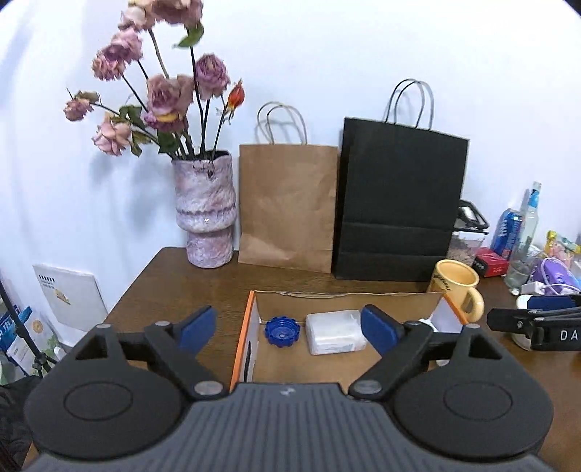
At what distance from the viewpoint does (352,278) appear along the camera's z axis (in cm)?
56.8

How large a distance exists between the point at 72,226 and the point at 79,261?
0.135m

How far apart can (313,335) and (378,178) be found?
306mm

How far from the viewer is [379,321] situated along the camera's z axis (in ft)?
0.380

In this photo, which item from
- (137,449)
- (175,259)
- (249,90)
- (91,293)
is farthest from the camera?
(91,293)

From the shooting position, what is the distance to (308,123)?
0.536 meters

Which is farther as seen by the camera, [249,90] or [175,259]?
[175,259]

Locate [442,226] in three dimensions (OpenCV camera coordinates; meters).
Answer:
(0.322, -0.033, 0.503)

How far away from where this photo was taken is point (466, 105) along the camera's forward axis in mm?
479

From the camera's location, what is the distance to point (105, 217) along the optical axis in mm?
662

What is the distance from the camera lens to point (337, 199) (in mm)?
546

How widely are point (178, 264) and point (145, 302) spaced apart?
0.480ft

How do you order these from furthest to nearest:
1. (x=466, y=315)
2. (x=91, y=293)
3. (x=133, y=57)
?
(x=91, y=293) → (x=466, y=315) → (x=133, y=57)

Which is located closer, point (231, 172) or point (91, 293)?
point (231, 172)

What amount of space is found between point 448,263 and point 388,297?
0.641 feet

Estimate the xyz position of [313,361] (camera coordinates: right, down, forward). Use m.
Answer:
(0.035, 0.173, 0.368)

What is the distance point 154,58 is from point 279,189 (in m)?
0.439

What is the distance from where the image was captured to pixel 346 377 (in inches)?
13.39

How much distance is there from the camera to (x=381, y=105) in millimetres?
506

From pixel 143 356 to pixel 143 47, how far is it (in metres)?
0.685

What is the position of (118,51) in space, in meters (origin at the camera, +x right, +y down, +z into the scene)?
(-0.245, -0.274, 0.257)

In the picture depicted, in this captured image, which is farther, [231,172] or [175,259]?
[175,259]

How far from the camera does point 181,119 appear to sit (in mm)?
379
